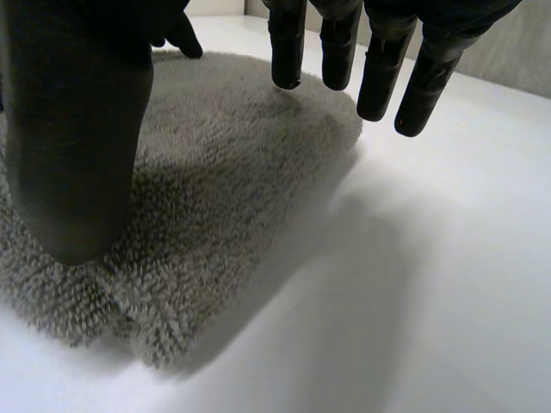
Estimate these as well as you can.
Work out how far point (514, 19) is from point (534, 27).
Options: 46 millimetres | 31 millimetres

31 millimetres

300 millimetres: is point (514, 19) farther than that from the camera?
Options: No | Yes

Yes

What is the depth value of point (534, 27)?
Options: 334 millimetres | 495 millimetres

495 millimetres

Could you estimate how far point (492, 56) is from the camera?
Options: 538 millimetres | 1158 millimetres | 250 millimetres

538 millimetres

